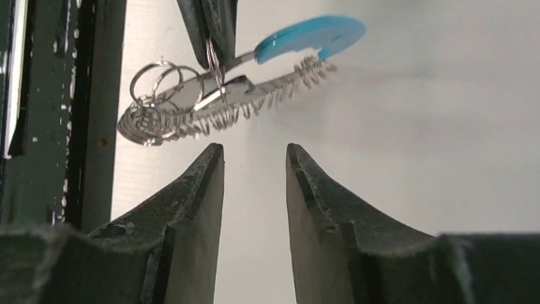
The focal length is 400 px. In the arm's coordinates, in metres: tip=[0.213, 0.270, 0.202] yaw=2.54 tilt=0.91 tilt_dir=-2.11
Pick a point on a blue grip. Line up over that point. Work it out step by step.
Blue grip: pixel (297, 39)
Going straight down, the gripper lands at: (272, 131)
Gap right in the image ≈ 0.017 m
Gap up in the image ≈ 0.047 m
Image right, in the arm's axes = (cos(yaw), sin(yaw)) = (cos(2.54), sin(2.54)) = (-0.824, 0.566)
Image up, in the arm's axes = (-sin(yaw), cos(yaw)) = (-0.566, -0.824)
Move = gap right × image right + gap up × image up = 0.017 × (-0.824, 0.566) + 0.047 × (-0.566, -0.824) = (-0.041, -0.029) m
New position = tip + move = (0.213, 0.270) + (-0.041, -0.029) = (0.172, 0.241) m
Distance to move = √((-0.041)² + (-0.029)²) = 0.050 m
Lined up already (within 0.02 m)? 0.050 ≥ 0.02, so no
